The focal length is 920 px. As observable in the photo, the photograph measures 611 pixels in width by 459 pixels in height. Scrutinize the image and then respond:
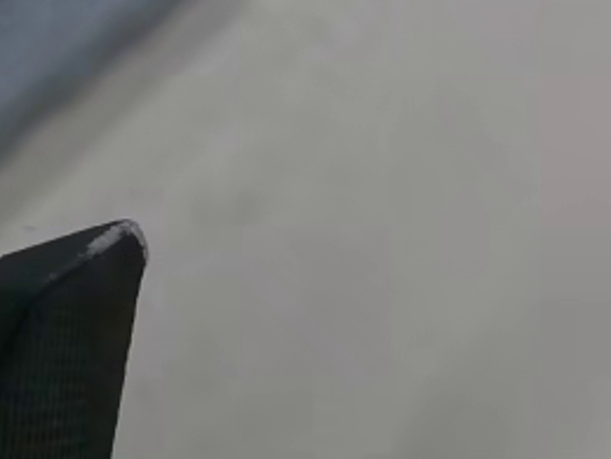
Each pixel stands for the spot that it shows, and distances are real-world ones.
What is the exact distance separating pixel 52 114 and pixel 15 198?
23 millimetres

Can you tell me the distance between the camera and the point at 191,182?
208 millimetres

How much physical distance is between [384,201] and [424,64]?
0.136ft

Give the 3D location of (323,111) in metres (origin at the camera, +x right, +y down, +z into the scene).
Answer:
(0.004, -0.028, 0.220)

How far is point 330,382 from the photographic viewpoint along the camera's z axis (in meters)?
0.188

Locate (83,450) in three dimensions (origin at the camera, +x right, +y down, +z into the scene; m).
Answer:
(-0.020, 0.020, 0.085)

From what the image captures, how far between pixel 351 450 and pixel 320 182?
0.061 meters

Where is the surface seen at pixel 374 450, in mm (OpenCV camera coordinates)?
(14, 44, 183)

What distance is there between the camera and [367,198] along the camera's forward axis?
0.687 ft

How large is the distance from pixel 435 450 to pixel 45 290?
0.403 ft

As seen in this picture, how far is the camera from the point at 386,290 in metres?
0.199

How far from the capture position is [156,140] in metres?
0.212

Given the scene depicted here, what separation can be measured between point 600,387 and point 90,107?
0.425 feet

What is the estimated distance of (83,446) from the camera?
8.5cm

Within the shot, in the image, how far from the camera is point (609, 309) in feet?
0.655

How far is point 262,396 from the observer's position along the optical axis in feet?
0.610

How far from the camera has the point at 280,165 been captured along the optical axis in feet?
0.695
